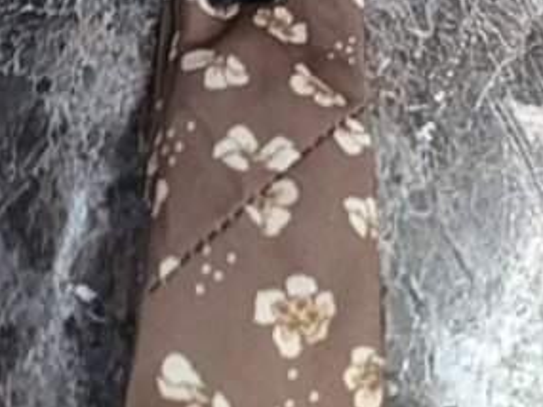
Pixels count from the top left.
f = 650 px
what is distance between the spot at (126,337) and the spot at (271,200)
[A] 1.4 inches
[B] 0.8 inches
[A] 1.4 inches
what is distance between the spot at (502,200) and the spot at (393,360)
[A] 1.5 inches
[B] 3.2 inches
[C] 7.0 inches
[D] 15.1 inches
[A] 1.5 inches
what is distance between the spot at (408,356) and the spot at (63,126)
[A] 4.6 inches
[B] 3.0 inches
[B] 3.0 inches
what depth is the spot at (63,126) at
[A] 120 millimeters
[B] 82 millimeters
[A] 120 millimeters
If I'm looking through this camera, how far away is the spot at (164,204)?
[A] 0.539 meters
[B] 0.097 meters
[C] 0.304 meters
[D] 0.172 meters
[B] 0.097 meters
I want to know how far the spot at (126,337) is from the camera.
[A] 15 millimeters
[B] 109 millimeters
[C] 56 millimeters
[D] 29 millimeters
[B] 109 millimeters
